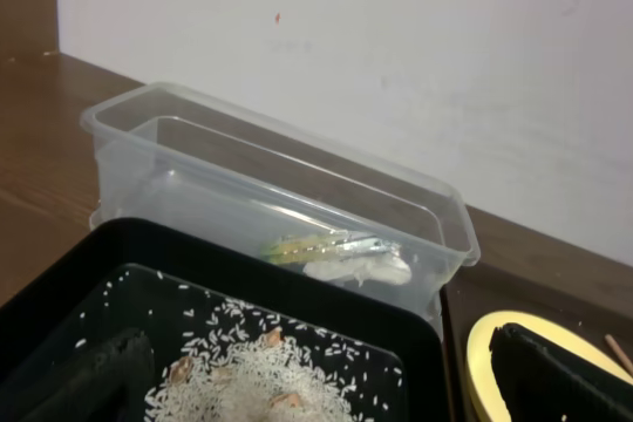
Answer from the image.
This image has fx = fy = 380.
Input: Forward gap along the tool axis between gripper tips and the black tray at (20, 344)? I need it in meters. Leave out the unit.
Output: 0.088
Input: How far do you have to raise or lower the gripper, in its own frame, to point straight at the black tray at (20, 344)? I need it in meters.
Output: 0.089 down
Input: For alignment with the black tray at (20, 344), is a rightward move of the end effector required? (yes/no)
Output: no
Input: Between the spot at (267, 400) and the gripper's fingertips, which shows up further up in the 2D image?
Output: the gripper's fingertips
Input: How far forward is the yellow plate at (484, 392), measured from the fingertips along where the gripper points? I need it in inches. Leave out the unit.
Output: 5.3
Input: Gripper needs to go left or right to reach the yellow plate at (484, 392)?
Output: right
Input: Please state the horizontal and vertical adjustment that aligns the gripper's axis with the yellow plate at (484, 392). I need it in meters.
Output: 0.131 right and 0.186 down
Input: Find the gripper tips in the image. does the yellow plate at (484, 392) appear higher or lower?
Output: lower
